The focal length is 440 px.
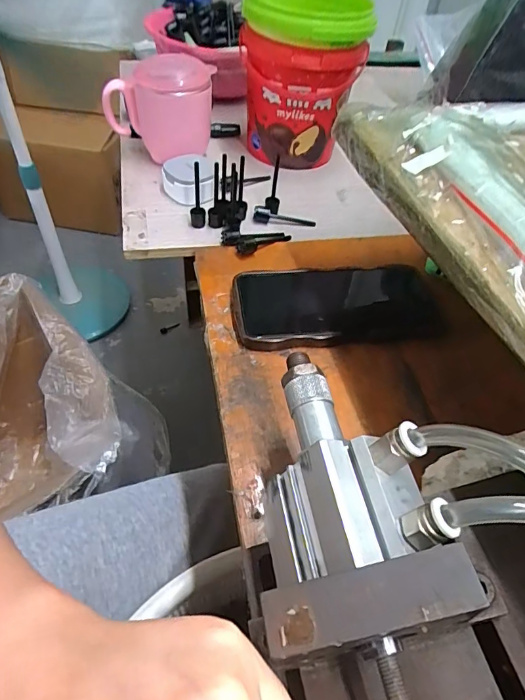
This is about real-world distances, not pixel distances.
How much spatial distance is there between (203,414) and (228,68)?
79.1 centimetres

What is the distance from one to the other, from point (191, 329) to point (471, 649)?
1.15 meters

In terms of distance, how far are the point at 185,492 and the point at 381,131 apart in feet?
1.17

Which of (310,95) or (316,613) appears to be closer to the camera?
(316,613)

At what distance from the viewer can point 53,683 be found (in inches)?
4.83

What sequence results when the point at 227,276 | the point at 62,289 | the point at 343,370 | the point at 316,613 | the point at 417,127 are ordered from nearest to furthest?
the point at 316,613 → the point at 417,127 → the point at 343,370 → the point at 227,276 → the point at 62,289

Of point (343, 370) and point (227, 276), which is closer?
point (343, 370)

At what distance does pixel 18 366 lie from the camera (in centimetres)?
87.2

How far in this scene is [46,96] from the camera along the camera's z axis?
138.9cm

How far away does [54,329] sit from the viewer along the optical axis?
68.3 centimetres

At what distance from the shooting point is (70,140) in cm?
128.5

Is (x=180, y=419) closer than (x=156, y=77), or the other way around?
(x=156, y=77)

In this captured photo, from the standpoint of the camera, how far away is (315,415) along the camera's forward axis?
0.732ft

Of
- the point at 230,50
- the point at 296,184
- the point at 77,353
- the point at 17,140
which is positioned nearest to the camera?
the point at 296,184

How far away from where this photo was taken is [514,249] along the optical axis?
0.20 meters

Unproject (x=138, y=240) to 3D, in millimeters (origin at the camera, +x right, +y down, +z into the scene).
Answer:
(-115, -101, 412)

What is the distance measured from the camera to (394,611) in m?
0.14

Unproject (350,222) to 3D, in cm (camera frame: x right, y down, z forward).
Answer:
(9.2, -13.4, 46.5)

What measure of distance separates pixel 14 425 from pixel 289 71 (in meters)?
0.84

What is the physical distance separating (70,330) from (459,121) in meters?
0.59

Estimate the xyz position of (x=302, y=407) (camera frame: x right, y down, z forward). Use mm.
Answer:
(21, 29, 226)

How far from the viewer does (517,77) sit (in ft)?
1.21

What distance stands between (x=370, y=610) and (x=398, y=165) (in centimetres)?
23.6
